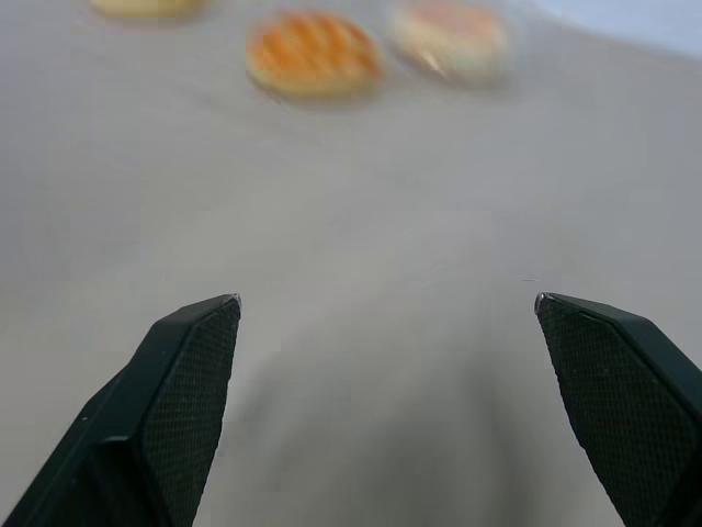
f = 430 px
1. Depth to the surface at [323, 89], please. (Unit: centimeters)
27.5 cm from the camera.
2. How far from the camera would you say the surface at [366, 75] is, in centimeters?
That's 30.0 cm.
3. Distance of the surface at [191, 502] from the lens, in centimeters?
Around 7.2 cm.
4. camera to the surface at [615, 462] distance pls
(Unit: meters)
Somewhere near 0.072 m.
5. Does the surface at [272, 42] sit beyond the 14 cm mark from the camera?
yes
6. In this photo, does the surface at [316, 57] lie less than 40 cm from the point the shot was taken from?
yes
